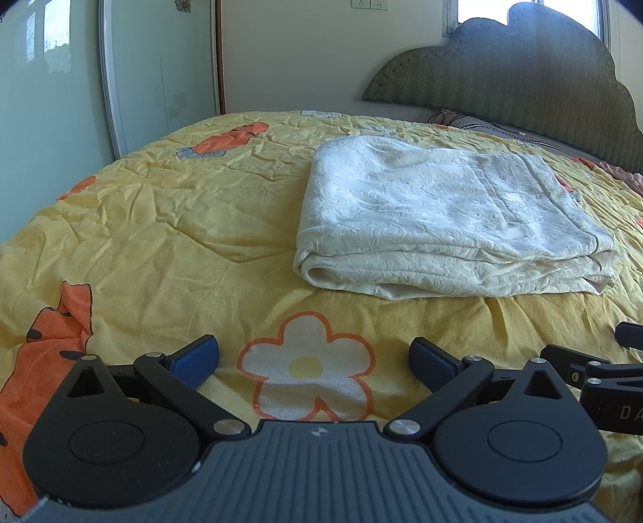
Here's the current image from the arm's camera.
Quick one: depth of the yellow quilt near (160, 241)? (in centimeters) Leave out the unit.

22.1

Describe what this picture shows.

A folded white blanket lies on a bed with a yellow patterned cover, with a grey headboard behind it and black gripper jaws in the foreground.

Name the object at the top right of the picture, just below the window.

A padded headboard

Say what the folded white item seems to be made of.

Soft quilted fabric

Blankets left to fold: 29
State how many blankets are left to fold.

There are 29 blankets left to fold.

